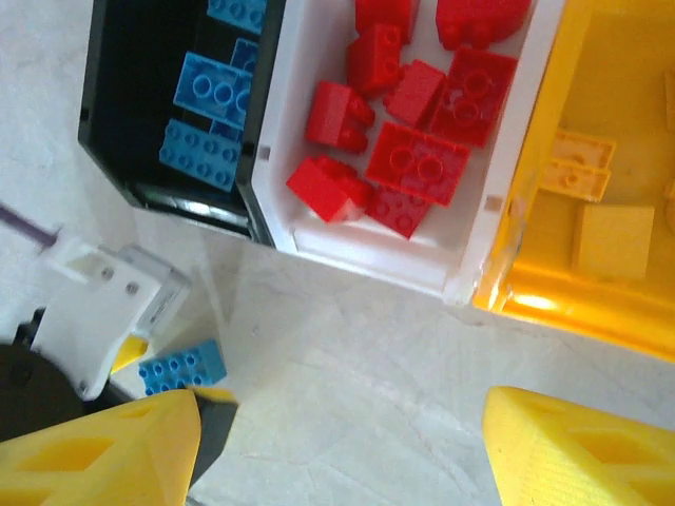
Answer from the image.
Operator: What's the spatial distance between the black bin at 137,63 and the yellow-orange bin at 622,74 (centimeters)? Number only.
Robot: 28.2
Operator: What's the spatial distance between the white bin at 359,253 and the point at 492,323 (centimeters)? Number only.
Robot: 9.6
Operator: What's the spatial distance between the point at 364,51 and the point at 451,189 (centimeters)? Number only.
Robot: 9.6
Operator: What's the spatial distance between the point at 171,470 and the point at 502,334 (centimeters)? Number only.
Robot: 22.1
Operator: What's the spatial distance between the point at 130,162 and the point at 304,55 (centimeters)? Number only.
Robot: 14.6
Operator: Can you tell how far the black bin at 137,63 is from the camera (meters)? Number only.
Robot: 0.260
